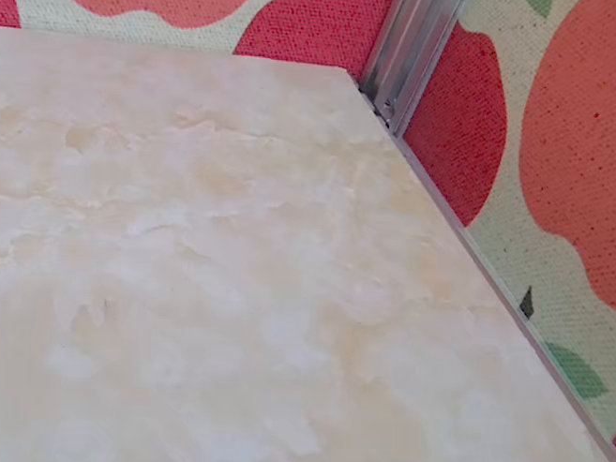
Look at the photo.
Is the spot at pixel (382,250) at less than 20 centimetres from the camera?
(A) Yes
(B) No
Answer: (B) No
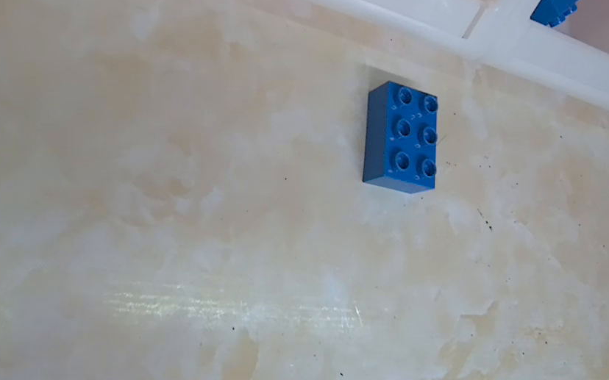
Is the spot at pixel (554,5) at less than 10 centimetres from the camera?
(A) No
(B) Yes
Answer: (A) No
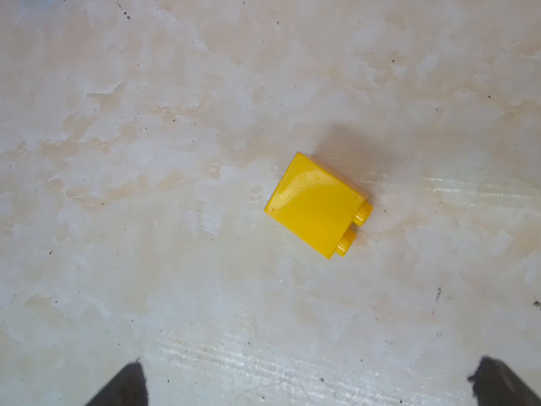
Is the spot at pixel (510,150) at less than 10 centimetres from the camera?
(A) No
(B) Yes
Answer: (A) No
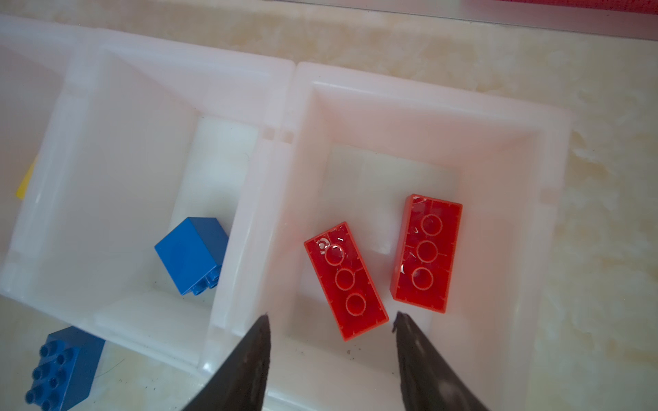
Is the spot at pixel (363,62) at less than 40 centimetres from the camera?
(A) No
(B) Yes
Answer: (B) Yes
